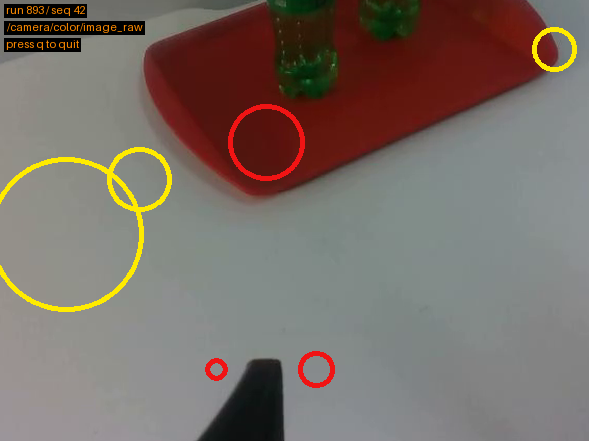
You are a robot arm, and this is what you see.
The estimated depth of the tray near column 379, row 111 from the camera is 59.9 cm.
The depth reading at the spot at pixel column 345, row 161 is 56.1 cm.
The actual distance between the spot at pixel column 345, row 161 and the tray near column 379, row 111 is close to 7.2 cm.
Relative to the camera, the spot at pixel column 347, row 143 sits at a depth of 57.2 cm.
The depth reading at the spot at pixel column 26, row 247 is 52.3 cm.
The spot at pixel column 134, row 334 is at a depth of 46.2 cm.
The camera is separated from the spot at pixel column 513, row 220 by 51.0 cm.
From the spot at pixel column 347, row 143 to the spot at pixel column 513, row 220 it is 15.7 cm.
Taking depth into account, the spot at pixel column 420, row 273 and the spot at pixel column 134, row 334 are 21.6 cm apart.
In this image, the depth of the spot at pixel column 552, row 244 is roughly 49.2 cm.
